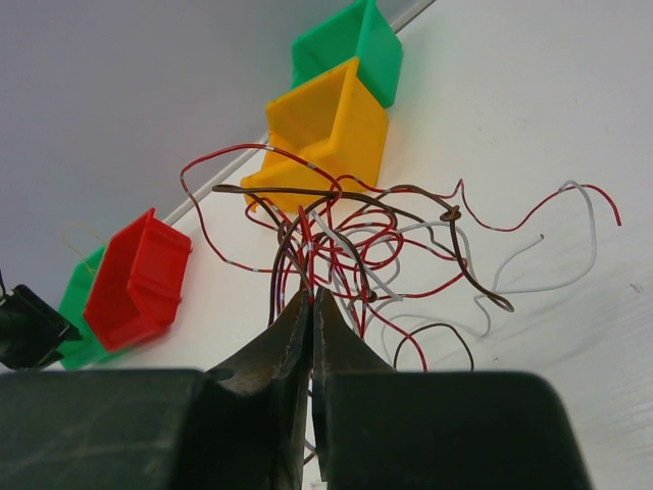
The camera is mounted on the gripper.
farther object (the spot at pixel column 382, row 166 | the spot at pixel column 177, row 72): the spot at pixel column 177, row 72
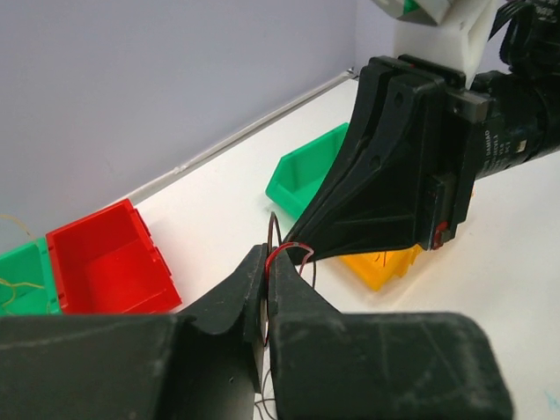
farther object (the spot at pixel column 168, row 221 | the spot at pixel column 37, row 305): the spot at pixel column 168, row 221
